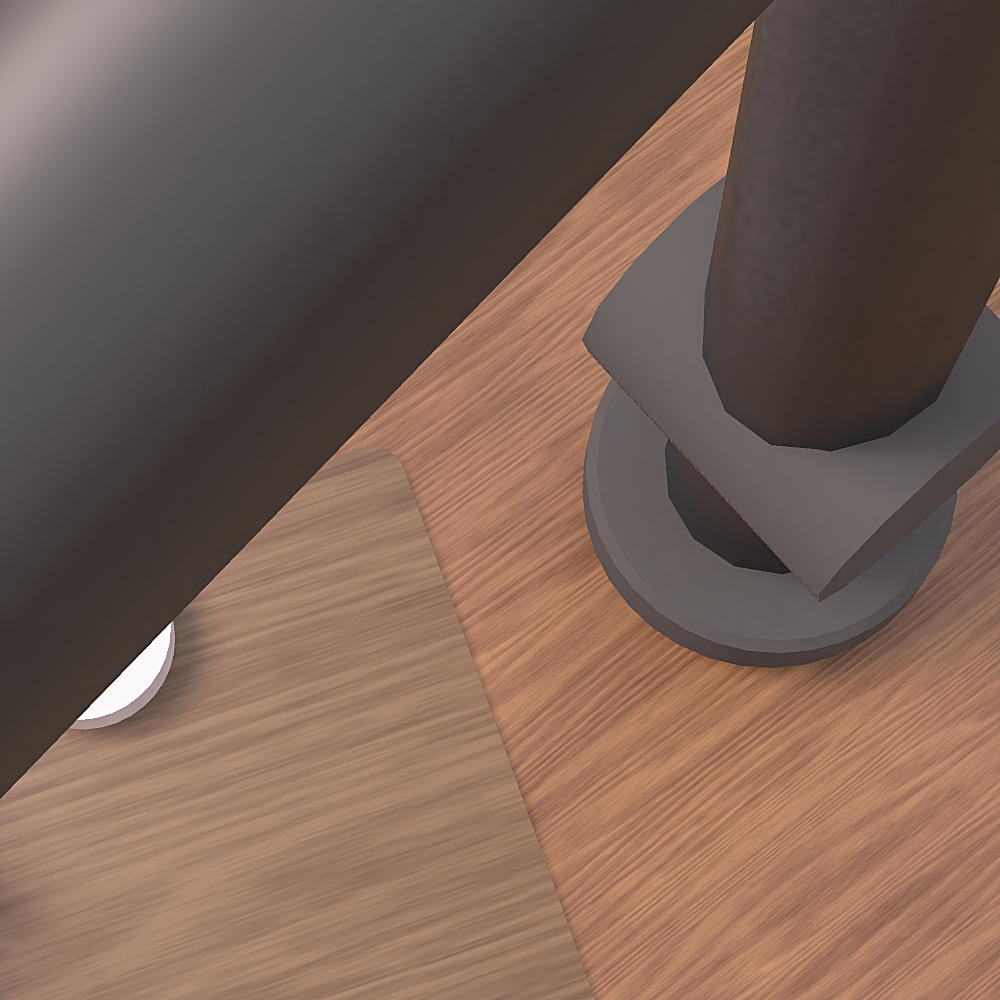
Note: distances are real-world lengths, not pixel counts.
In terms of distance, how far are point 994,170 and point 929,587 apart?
46.0cm

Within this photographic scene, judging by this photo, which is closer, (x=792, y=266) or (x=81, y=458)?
(x=81, y=458)

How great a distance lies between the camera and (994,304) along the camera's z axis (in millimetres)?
1117

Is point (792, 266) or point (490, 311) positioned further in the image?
point (490, 311)

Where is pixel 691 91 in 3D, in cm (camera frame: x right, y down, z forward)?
(7.9, -16.8, 113.9)

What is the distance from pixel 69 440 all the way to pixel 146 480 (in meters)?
0.012

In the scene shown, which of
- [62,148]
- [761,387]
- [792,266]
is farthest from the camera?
[761,387]

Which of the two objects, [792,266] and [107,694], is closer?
[792,266]

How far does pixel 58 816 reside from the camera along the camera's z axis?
1.051 meters

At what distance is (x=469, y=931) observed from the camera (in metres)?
1.043

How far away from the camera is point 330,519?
3.559 ft

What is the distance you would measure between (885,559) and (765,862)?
0.124 m

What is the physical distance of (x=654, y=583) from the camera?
1.047m

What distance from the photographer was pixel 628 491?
1056mm

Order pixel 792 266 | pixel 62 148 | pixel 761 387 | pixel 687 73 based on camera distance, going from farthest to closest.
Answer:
1. pixel 761 387
2. pixel 792 266
3. pixel 687 73
4. pixel 62 148

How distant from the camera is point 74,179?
33.5 centimetres

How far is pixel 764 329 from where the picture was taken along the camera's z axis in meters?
0.800

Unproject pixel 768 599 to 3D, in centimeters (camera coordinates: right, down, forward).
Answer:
(10.1, 3.8, 104.6)

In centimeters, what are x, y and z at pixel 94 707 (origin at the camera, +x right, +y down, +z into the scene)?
(-15.3, 7.8, 104.3)

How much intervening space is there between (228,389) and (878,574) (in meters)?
0.727

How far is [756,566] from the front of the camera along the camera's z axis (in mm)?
1044

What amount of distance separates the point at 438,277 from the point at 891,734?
74.3 cm

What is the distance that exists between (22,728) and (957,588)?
0.758 m
